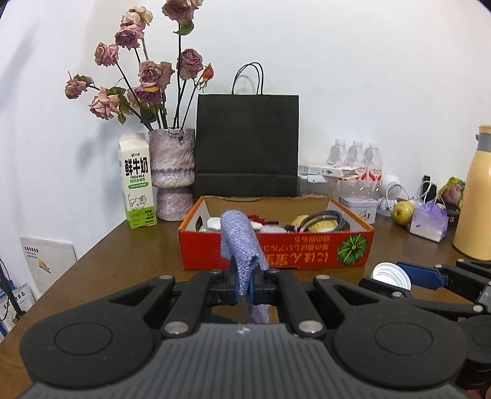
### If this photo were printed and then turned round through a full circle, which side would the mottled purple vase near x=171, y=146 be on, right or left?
Left

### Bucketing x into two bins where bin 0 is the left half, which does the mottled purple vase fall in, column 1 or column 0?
Column 0

